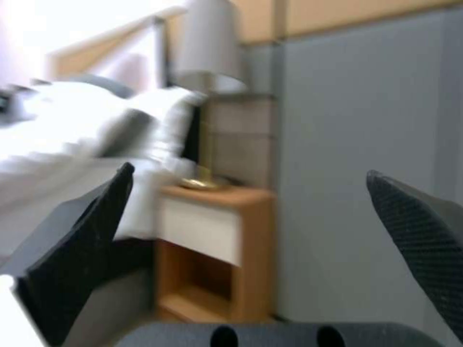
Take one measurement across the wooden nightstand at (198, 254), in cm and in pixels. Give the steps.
True size ≈ 47.7 cm
Endpoints: (156, 254), (273, 255)
Apparent size = √((273 − 156)² + (255 − 254)²) = 117 px
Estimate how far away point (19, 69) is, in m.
2.09
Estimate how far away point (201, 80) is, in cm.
100.3
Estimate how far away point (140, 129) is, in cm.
100.9
